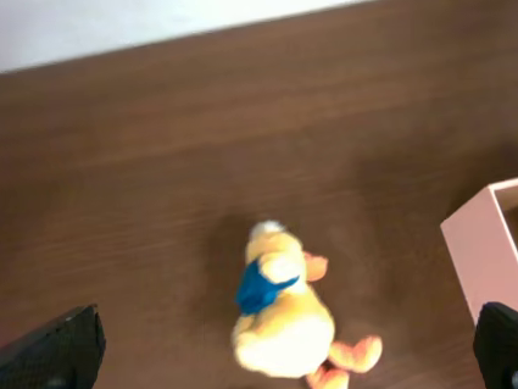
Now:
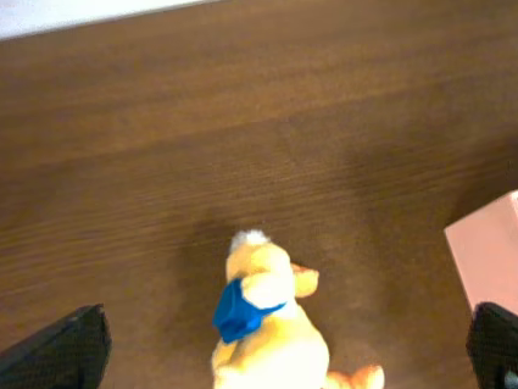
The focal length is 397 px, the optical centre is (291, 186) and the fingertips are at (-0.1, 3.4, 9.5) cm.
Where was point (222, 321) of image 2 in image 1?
[242, 297]
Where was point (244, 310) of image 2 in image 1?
[261, 286]
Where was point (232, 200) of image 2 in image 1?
[251, 198]
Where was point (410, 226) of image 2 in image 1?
[409, 222]
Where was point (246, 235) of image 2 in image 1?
[264, 225]
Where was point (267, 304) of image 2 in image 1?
[282, 278]
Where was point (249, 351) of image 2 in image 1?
[266, 320]
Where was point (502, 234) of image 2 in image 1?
[483, 222]
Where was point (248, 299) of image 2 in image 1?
[265, 274]
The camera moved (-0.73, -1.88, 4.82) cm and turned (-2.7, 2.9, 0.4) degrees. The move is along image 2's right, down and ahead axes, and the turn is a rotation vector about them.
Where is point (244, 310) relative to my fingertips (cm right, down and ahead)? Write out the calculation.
Match in image 1: (261, 286)
Lens distortion: small
Without the rotation = (261, 286) rotated by (2.7, -2.9, -0.4) degrees = (242, 267)
Shift in y = 267 − 310 = -43 px
Pixels from centre = 267 − 186 = 81 px
Depth = (focal length × move down − pixels from centre × move ahead) ÷ shift = (397 × (-1.88) − 81 × 4.82) ÷ (-43) = (-746.36 − 390.42) ÷ (-43) = -1136.78 ÷ (-43) = 26.4 cm
Right of the camera = (x − centre x) × depth ÷ focal length = (244 − 291) × 26.4 ÷ 397 = -3.1 cm
Down from the camera = (y − centre y) × depth ÷ focal length = (310 − 186) × 26.4 ÷ 397 = 8.2 cm
From the fingertips = (right, down, depth) − fingertips = (-3.1, 8.2, 26.4) − (-0.1, 3.4, 9.5) = (-3.0, 4.8, 16.9) cm
Is that point where the fingertips would close? no
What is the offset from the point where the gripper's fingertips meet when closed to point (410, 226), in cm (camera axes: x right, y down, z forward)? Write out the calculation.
Match in image 1: (409, 222)
Lens distortion: small
Without the rotation = (409, 222) rotated by (2.7, -2.9, -0.4) degrees = (387, 202)
Shift in y = 202 − 226 = -24 px
Pixels from centre = 202 − 186 = 16 px
Depth = (focal length × move down − pixels from centre × move ahead) ÷ shift = (397 × (-1.88) − 16 × 4.82) ÷ (-24) = (-746.36 − 77.12) ÷ (-24) = -823.48 ÷ (-24) = 34.3 cm
Right of the camera = (x − centre x) × depth ÷ focal length = (410 − 291) × 34.3 ÷ 397 = 10.3 cm
Down from the camera = (y − centre y) × depth ÷ focal length = (226 − 186) × 34.3 ÷ 397 = 3.5 cm
From the fingertips = (right, down, depth) − fingertips = (10.3, 3.5, 34.3) − (-0.1, 3.4, 9.5) = (10.4, 0.1, 24.8) cm
Is that point where the fingertips would close? no
